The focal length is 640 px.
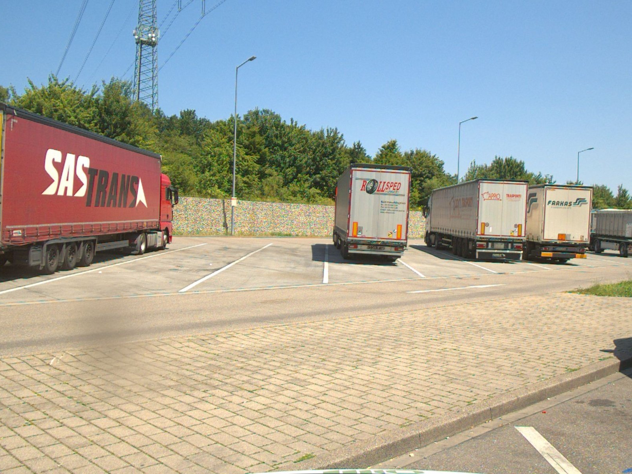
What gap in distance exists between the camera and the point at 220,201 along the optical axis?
1905 inches

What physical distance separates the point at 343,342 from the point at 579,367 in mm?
2776

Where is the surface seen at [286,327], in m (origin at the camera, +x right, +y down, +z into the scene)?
(-0.41, 1.19, 8.87)

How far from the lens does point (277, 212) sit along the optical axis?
171 feet

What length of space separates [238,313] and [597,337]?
590 cm

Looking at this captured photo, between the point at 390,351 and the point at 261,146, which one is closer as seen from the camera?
the point at 390,351

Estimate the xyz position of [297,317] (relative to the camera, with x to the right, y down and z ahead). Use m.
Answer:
(-0.31, 1.30, 10.90)

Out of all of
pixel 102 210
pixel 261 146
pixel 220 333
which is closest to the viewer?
pixel 220 333

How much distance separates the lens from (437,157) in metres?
73.3

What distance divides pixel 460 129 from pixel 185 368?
6537 centimetres

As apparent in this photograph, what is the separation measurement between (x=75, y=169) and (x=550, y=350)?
49.8 ft

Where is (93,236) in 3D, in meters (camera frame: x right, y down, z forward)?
(-7.07, -0.03, 20.54)

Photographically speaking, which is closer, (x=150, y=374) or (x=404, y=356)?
(x=150, y=374)

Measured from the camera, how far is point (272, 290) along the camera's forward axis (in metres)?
16.3

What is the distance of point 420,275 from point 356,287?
20.1ft

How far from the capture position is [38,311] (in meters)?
11.6

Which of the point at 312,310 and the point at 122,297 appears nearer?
the point at 312,310

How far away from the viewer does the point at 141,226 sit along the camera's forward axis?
2573 cm

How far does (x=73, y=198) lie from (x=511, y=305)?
42.3 feet

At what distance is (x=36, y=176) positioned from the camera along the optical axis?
653 inches

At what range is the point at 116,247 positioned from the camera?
23.1m

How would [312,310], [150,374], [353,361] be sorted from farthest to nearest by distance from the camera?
[312,310] → [353,361] → [150,374]

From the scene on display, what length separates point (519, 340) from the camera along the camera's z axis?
8.51 meters
